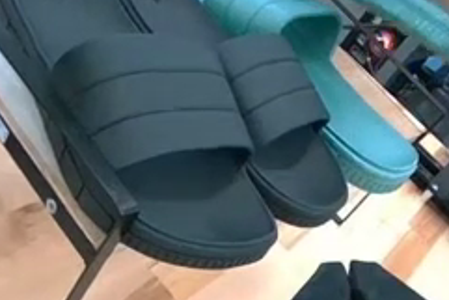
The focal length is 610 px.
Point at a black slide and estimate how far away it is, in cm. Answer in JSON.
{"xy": [125, 82], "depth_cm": 29.1}
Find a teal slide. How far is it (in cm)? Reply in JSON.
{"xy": [248, 0], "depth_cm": 44.4}
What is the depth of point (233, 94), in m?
0.359
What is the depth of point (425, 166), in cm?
89.7
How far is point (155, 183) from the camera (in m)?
0.294
